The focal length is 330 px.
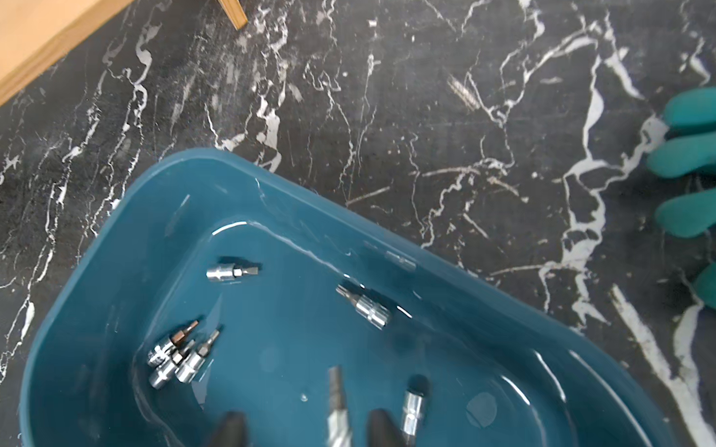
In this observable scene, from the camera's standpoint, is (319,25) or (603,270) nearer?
(603,270)

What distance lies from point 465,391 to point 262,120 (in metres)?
0.211

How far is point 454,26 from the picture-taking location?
244 millimetres

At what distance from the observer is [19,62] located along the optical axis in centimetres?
21.3

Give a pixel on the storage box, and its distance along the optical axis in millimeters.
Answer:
(90,349), 165 millimeters

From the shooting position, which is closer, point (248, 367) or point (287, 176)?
point (248, 367)

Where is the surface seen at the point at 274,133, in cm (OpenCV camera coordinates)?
(-6.3, -6.2, 24.1)

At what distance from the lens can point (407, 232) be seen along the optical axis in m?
0.202

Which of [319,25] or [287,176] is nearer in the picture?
[287,176]

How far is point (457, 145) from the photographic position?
0.216 m

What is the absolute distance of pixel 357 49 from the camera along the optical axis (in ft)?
0.827

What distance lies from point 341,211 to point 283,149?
0.368ft

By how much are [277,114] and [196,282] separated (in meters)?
0.129

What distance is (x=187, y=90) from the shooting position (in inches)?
10.65

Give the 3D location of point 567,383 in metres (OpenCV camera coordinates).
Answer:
(0.075, 0.055, 0.131)

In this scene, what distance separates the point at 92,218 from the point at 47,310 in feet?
0.250

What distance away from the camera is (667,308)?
0.175m

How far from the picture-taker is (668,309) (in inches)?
6.87
